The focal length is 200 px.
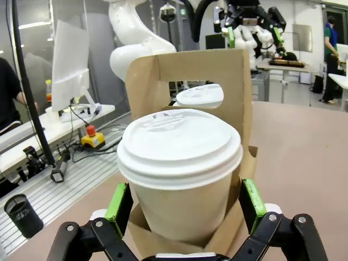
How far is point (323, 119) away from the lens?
51.4cm

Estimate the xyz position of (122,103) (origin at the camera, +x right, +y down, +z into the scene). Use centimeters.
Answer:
(-108.6, -64.4, 402.0)

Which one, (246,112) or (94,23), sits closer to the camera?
(246,112)

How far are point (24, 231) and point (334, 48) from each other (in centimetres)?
458.4

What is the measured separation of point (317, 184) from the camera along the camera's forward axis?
11.07 inches

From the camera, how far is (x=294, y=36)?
14.863 ft

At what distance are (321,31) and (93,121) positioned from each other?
6260mm

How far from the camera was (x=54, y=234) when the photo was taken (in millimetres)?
251

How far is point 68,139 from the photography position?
858mm

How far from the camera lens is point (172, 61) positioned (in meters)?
0.187

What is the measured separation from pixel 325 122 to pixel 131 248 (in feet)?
2.054

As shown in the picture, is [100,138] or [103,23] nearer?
[100,138]

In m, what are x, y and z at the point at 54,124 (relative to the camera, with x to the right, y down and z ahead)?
(-0.638, -0.054, 0.922)

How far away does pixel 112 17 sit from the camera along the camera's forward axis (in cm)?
65.0

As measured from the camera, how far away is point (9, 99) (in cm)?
116.5

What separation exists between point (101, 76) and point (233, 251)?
3.753 meters

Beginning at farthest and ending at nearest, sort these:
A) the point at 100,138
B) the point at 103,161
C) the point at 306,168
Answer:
the point at 100,138
the point at 103,161
the point at 306,168

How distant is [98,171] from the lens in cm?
68.3

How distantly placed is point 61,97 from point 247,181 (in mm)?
794

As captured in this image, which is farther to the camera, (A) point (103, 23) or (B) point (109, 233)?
(A) point (103, 23)

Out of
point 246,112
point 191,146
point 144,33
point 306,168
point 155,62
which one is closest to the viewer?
point 191,146

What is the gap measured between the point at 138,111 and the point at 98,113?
2.782 ft

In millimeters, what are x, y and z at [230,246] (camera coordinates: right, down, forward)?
(71, 140, 214)
